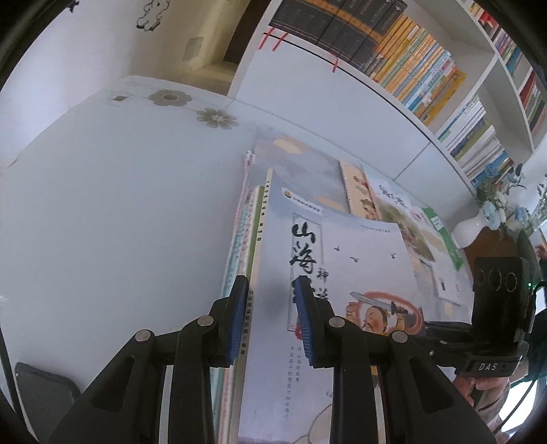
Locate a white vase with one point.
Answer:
(468, 232)

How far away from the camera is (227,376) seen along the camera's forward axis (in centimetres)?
8.5

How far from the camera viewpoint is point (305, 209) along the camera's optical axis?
179mm

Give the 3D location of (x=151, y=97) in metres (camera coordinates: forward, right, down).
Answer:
(0.291, -0.224, -0.243)

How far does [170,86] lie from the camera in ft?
1.114

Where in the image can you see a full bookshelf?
(410, 68)

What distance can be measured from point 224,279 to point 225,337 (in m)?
0.101

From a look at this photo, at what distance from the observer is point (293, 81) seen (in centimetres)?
35.9

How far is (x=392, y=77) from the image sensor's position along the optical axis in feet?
1.123

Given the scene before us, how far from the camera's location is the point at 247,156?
27.9 cm

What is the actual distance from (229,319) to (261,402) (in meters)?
0.054

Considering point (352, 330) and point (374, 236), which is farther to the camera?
point (374, 236)

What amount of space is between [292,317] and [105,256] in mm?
156

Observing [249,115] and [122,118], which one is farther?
[249,115]

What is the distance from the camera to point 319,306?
8.9cm

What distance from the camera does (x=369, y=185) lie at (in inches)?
14.92

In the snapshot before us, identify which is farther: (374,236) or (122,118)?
(122,118)

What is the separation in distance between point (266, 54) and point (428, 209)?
65.5 centimetres

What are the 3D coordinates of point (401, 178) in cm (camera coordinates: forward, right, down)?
(52.2, 38.3, -14.5)
